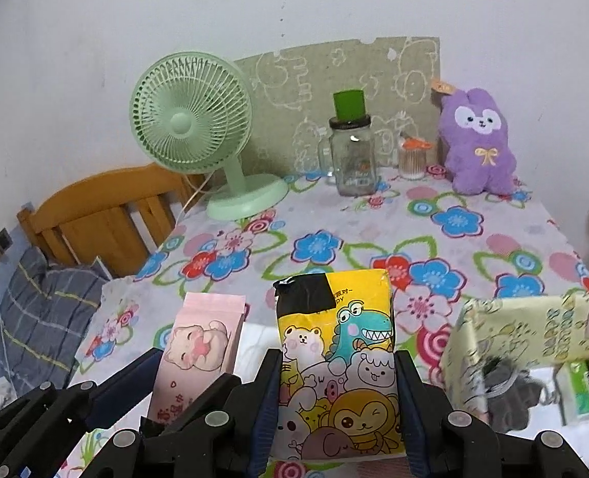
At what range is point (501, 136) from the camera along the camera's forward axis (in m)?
0.45

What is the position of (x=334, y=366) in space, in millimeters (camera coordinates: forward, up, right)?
(99, -42, 13)

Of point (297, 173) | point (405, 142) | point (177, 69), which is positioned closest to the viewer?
point (177, 69)

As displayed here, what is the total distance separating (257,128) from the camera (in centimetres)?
66.6

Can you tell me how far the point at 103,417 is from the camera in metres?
0.10

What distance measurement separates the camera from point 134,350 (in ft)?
1.18

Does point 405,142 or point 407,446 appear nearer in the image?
point 407,446

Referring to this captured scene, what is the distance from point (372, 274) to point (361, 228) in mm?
358

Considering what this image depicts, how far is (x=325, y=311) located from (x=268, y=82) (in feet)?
2.00

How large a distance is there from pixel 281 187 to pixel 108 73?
568 millimetres

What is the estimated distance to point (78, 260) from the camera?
1009 mm

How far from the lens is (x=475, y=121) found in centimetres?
46.5

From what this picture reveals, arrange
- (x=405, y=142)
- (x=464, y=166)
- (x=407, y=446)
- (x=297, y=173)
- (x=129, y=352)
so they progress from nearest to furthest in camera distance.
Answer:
(x=407, y=446)
(x=129, y=352)
(x=464, y=166)
(x=405, y=142)
(x=297, y=173)

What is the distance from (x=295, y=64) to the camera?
57.1cm

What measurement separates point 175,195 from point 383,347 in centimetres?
79.4

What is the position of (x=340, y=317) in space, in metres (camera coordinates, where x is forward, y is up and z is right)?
(0.108, -0.028, 0.016)

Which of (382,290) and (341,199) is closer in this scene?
(382,290)

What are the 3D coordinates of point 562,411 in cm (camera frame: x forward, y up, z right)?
(16.1, -13.9, 22.2)

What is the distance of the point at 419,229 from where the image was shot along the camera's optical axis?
1.422ft

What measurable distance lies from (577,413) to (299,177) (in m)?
0.64

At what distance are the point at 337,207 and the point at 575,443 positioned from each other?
481 mm

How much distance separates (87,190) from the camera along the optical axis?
80.7cm

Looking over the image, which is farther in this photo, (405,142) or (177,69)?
(405,142)
